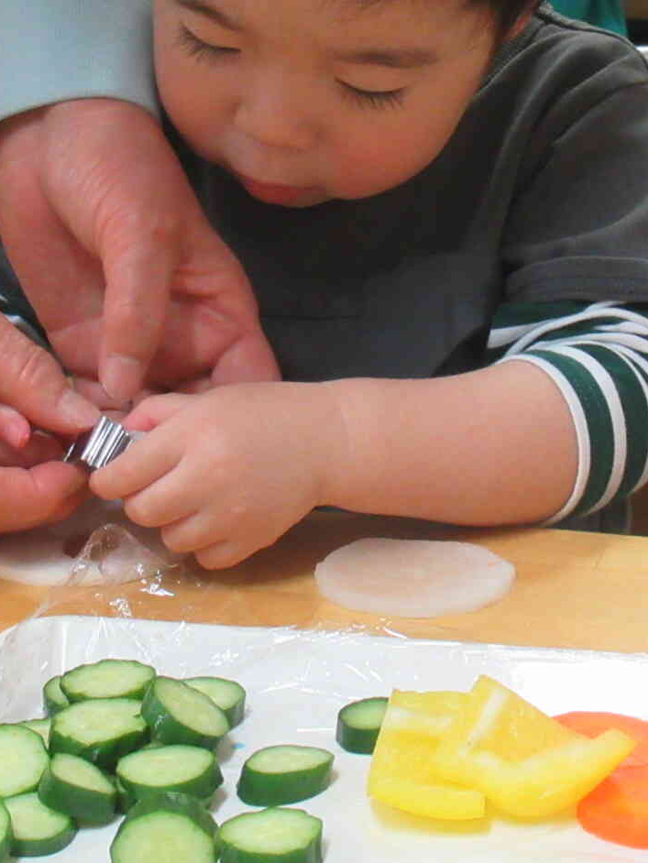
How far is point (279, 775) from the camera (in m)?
0.562
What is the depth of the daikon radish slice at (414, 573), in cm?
71.4
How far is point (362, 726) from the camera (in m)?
0.592
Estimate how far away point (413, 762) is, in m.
0.553
